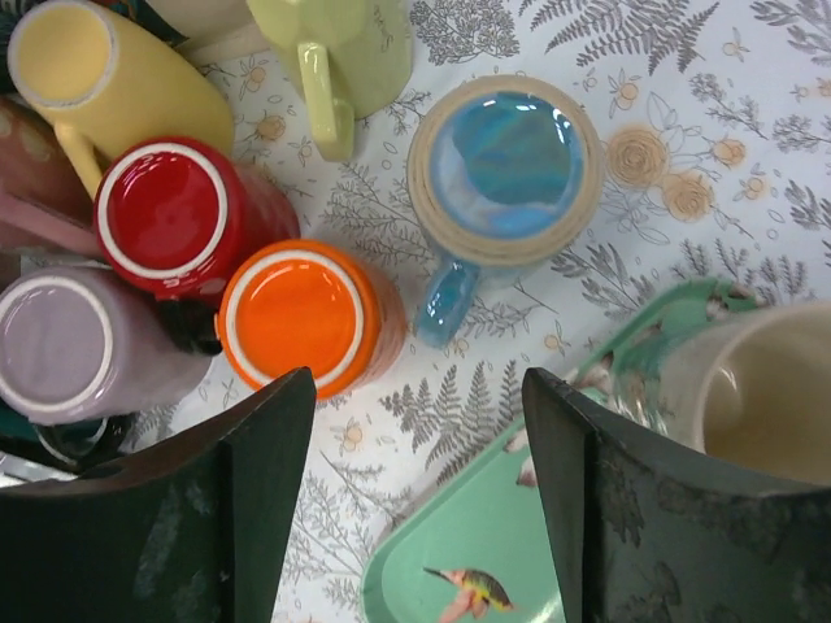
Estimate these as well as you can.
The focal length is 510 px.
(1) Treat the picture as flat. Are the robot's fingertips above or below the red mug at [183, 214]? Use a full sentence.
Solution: The robot's fingertips appear below the red mug at [183, 214] in the picture.
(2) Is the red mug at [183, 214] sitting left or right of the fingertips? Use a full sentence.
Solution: For alignment with the red mug at [183, 214], the direction of travel is left.
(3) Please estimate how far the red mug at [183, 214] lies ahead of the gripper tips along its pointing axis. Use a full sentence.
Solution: The fingertips would draw level with the red mug at [183, 214] after a forward move of 0.123m.
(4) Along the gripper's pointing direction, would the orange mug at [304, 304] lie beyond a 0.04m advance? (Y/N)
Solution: Y
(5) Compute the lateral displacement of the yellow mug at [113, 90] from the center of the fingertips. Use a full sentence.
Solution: The side-to-side move that centers the gripper on the yellow mug at [113, 90] is 0.148m left.
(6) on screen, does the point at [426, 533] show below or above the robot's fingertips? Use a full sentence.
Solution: The point at [426, 533] appears below the robot's fingertips in the image.
